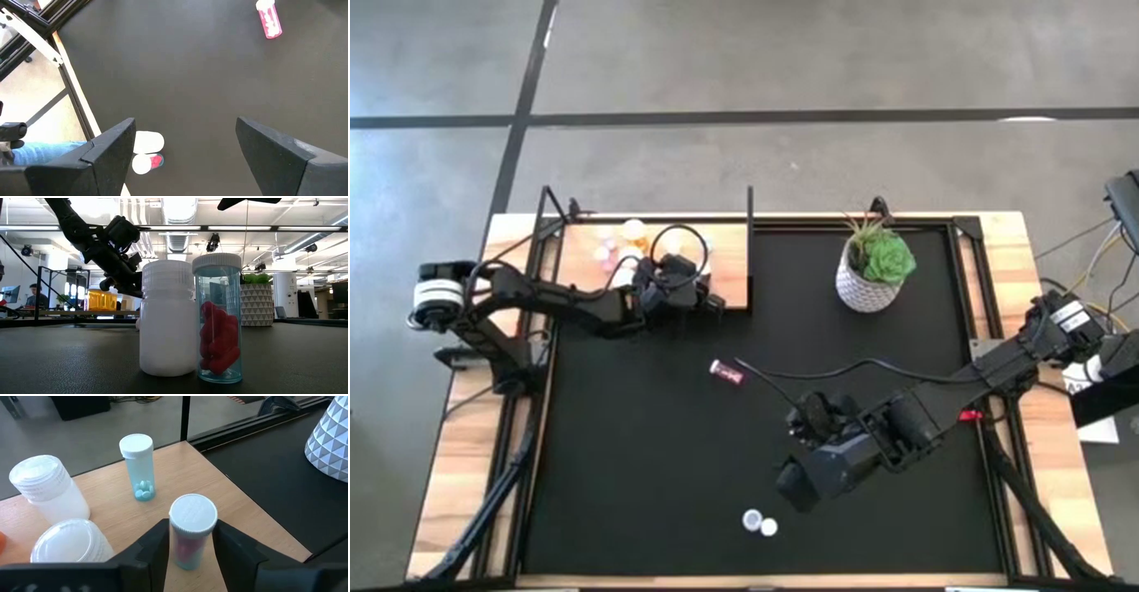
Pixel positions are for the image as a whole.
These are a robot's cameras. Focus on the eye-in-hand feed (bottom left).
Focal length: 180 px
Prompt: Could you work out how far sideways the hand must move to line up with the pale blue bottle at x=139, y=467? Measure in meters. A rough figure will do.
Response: Left 0.04 m

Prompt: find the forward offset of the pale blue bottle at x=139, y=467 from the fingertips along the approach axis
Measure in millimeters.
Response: 51 mm

